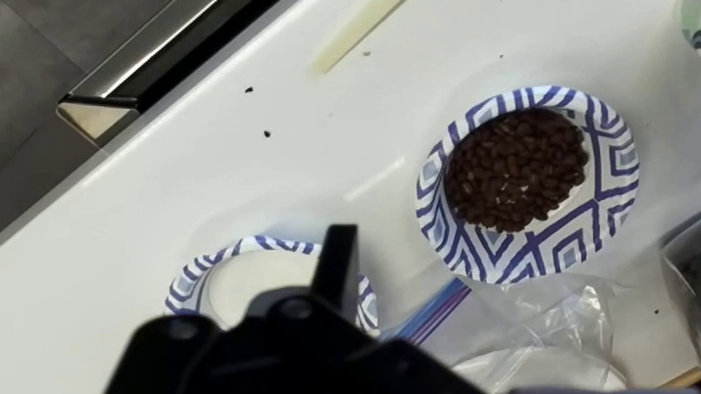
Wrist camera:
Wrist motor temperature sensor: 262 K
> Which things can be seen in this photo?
The photo shows patterned paper bowls, dark brown beans, a clear plastic bag, a pale stick-like strip, a white countertop and part of a black gripper.
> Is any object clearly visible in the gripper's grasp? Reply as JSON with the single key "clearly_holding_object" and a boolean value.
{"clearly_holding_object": false}
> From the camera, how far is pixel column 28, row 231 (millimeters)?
462
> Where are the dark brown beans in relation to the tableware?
The dark brown beans are in a blue-and-white patterned paper bowl on the white counter.
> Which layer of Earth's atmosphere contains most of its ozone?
Most of Earth's ozone is found in the stratosphere.
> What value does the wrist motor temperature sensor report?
The wrist motor temperature sensor reports 262 K.
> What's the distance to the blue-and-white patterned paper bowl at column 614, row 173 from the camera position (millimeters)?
416
